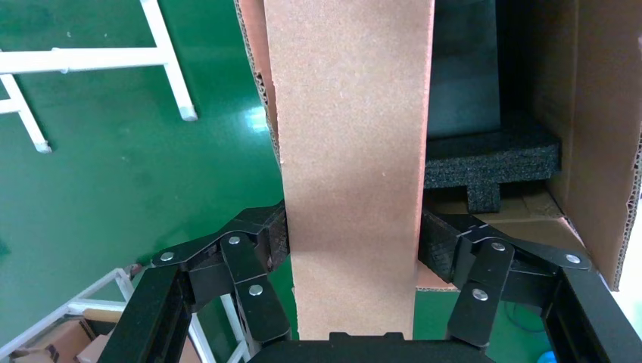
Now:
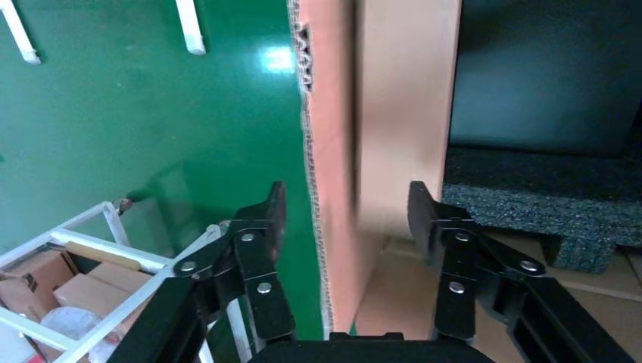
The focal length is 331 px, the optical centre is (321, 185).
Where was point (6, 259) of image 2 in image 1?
[27, 335]
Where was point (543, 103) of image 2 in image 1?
[442, 103]
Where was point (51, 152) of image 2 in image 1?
[61, 232]
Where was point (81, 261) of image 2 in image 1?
[98, 326]
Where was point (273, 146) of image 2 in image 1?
[266, 189]
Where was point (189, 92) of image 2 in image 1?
[186, 154]
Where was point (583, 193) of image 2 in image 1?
[469, 154]
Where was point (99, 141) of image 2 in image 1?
[107, 213]
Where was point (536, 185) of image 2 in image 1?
[441, 155]
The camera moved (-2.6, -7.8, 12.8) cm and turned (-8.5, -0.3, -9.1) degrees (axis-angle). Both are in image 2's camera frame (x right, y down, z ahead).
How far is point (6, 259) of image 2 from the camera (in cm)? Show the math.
Match in image 1: (27, 335)
Lens distortion: small
Corrected for the turn = (27, 335) rotated by (8.5, 0.3, 9.1) degrees = (27, 234)
Shift in y = 234 − 259 = -25 px
Pixels from centre = 234 − 185 = 49 px
Depth = (focal length × move down − pixels from centre × move ahead) / shift = (331 × (-7.8) − 49 × 12.8) / (-25) = (-2581.8 − 627.2) / (-25) = -3209 / (-25) = 128.4 cm
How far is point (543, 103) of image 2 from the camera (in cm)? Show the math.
Match in image 1: (442, 103)
Lens distortion: small
Corrected for the turn = (442, 103) rotated by (8.5, 0.3, 9.1) degrees = (465, 70)
Shift in x = 465 − 543 = -78 px
Pixels from centre = 465 − 321 = 144 px
Depth = (focal length × move right − pixels from centre × move ahead) / shift = (331 × (-2.6) − 144 × 12.8) / (-78) = (-860.6 − 1843.2) / (-78) = -2703.8 / (-78) = 34.7 cm
